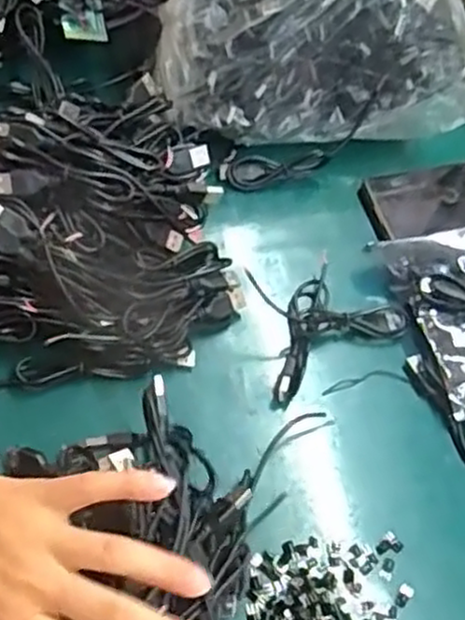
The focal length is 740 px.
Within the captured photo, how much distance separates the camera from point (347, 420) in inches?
18.28

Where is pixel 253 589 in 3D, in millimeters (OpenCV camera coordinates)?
(11, 155, 397)

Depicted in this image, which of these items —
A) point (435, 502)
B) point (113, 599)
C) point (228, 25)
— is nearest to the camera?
point (113, 599)

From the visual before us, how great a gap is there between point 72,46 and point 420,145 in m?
0.277

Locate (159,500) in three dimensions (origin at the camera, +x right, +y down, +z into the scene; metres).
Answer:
(-0.036, 0.093, 0.350)

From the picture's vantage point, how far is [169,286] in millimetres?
462

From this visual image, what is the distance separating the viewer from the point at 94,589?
0.327m

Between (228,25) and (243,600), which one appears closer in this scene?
(243,600)

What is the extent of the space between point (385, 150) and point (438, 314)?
0.488 ft

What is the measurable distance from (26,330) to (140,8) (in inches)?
10.79

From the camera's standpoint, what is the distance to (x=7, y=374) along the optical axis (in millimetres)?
434

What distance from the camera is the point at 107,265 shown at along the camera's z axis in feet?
1.445

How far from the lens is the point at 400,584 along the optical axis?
0.412 m

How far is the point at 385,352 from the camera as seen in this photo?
494mm

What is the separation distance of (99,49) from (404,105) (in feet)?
0.769

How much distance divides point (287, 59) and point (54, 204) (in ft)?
0.662

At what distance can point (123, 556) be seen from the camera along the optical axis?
332 mm

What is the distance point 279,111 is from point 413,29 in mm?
103

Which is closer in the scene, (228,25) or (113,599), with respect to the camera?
(113,599)

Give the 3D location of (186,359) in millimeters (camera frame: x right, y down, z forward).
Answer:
(-29, 32, 462)

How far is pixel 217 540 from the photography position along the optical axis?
386 mm

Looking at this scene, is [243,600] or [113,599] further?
[243,600]

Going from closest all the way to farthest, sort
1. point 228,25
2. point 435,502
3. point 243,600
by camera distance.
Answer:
point 243,600, point 435,502, point 228,25
